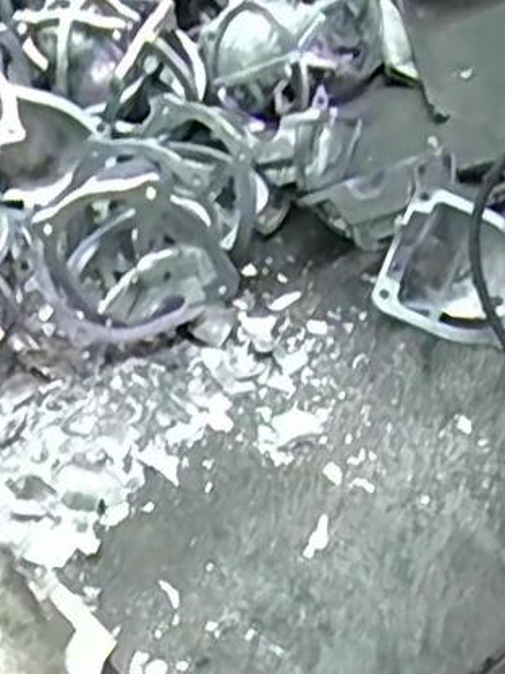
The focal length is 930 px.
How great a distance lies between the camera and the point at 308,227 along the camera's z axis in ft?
1.798

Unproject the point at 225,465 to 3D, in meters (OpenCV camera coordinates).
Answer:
(-0.013, 0.061, 0.436)

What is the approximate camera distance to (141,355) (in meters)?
0.481

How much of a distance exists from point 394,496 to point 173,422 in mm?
111

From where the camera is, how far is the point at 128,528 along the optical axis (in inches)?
16.14

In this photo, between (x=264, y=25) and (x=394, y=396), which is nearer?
(x=394, y=396)

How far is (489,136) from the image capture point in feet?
2.117

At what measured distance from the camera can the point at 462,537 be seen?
418 mm

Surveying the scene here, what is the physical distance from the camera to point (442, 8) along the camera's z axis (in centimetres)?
75.1

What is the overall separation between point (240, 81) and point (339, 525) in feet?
0.982

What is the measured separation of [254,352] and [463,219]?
0.434 feet

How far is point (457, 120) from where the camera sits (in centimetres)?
64.5

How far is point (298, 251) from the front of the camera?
0.541 metres

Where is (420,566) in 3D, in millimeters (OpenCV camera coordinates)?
(74, 101, 407)

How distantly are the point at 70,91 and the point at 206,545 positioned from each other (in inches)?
11.35

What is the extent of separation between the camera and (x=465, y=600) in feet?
1.299

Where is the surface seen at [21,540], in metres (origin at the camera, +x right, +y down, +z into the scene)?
(-0.100, 0.088, 0.402)

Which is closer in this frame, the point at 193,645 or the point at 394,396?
the point at 193,645

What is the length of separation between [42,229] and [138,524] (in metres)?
0.145

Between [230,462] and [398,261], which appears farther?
[398,261]

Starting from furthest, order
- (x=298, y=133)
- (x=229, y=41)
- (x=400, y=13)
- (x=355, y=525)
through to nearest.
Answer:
(x=400, y=13), (x=229, y=41), (x=298, y=133), (x=355, y=525)

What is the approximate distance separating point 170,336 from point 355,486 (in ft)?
0.420

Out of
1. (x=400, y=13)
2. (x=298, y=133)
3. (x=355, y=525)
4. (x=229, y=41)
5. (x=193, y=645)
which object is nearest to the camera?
(x=193, y=645)
